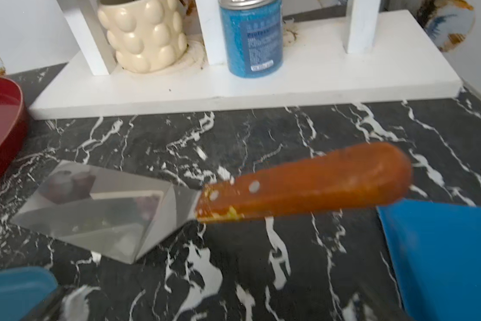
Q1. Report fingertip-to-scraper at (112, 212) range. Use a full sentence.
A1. The separation between the fingertips and the scraper measures 180 millimetres.

